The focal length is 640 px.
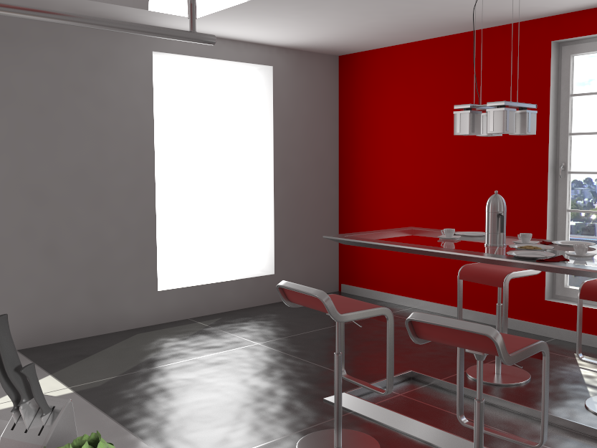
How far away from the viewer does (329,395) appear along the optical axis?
12.9 ft

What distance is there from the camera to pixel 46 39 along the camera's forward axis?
4.97 meters

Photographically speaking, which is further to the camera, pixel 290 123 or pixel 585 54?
pixel 290 123

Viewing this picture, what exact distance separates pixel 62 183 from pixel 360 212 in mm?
3042

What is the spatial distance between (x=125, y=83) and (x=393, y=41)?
8.34ft

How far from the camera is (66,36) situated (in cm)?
506

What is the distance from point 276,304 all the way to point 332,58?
2.70 metres

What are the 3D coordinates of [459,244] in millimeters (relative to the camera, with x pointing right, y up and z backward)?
(849, -109, -3317)

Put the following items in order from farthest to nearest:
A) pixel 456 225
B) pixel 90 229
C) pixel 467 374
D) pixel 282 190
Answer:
pixel 282 190 → pixel 456 225 → pixel 90 229 → pixel 467 374

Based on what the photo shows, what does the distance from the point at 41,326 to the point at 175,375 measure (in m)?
1.43

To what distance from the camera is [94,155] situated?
528cm

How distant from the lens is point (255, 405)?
12.5 feet

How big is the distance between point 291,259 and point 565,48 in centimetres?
330

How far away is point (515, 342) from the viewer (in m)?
2.41

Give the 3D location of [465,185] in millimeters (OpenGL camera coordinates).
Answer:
(1519, 352, -5721)

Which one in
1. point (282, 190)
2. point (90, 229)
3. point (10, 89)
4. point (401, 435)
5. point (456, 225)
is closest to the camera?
point (401, 435)

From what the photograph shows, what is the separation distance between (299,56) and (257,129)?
2.83ft

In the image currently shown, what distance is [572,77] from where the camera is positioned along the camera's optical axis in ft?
16.4

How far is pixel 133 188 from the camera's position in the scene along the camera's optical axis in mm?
5509

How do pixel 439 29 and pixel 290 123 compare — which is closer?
pixel 439 29

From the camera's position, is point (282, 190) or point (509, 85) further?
point (282, 190)

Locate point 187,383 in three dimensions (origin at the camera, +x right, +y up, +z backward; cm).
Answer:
(-72, -104, -420)

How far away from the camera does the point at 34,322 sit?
507 centimetres
